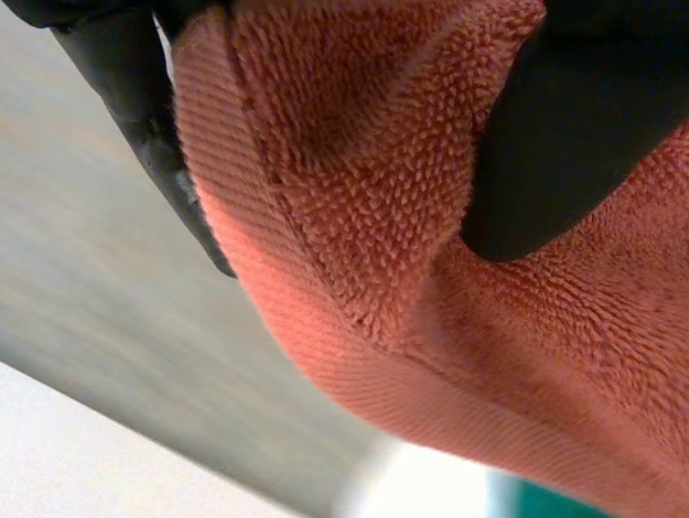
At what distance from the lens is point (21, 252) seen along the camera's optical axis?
20.26 inches

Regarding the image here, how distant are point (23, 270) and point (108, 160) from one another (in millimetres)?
142

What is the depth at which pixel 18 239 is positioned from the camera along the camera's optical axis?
1.678ft

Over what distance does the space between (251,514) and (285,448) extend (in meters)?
0.093

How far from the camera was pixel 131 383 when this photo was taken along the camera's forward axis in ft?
1.854

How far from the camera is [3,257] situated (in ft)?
1.682

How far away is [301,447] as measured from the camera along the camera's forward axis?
0.628 meters

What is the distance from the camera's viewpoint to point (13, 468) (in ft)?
1.530

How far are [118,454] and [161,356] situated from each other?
109 mm

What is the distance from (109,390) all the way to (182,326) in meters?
0.109

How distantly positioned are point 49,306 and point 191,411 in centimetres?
19.1

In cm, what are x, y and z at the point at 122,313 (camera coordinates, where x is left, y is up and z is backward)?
(23.9, -6.0, -54.7)

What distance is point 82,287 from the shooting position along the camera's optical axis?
53.2 cm

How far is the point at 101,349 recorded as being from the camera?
1.807 feet

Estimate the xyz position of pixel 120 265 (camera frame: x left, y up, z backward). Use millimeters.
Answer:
(236, -7, -537)

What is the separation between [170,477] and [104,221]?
0.914 feet

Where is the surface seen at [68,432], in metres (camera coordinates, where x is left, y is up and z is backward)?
(0.276, -0.175, -0.504)

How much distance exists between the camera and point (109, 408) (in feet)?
1.869
